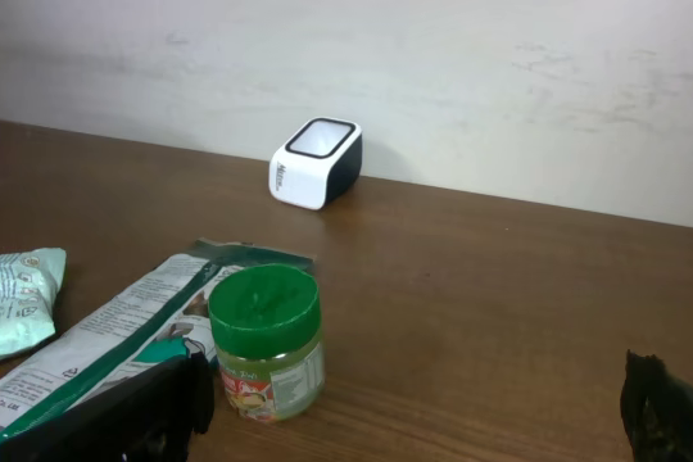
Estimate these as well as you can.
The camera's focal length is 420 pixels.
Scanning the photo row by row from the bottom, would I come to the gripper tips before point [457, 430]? no
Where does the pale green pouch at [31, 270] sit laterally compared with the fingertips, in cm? left 29 centimeters
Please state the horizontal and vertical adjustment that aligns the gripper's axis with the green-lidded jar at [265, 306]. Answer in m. left 0.08 meters, then down 0.07 meters
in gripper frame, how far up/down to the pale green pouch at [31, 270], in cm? down 9 centimeters
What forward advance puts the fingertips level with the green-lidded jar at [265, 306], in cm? 13 centimeters
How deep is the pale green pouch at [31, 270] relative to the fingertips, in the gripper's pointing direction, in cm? 20 centimeters
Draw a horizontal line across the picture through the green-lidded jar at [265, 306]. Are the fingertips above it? no
